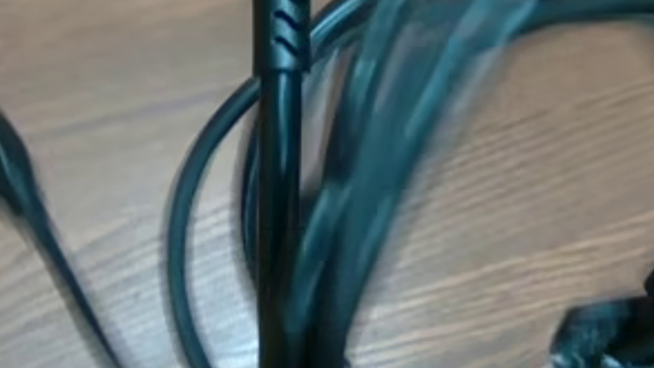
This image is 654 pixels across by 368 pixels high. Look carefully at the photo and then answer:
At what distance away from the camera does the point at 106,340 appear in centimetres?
52.6

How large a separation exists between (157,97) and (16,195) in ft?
0.450

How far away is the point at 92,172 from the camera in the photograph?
571 mm

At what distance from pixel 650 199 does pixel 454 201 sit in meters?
0.187

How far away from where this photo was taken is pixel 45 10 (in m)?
0.617

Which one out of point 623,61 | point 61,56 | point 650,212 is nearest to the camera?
point 61,56

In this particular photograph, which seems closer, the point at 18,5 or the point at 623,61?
the point at 18,5

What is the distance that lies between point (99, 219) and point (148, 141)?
0.250ft

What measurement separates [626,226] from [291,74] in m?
0.612

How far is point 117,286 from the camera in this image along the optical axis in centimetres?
54.2

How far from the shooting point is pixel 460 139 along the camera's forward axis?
645mm

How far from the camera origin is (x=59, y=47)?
1.988ft

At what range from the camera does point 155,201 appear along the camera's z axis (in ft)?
1.876

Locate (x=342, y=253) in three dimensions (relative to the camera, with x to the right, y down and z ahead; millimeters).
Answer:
(2, 9, 96)

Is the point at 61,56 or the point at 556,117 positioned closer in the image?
the point at 61,56

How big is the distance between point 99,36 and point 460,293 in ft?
1.226

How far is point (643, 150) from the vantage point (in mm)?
678

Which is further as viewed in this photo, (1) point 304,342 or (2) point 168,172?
(2) point 168,172

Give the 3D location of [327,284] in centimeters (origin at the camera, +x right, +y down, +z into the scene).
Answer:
(0.0, 1.3, 9.4)

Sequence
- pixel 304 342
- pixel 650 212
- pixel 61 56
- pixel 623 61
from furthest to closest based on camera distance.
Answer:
1. pixel 623 61
2. pixel 650 212
3. pixel 61 56
4. pixel 304 342

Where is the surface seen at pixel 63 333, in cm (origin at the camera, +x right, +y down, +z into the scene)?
(-19.1, 10.8, 52.2)

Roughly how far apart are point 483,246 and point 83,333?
0.324m

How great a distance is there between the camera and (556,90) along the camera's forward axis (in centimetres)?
68.5
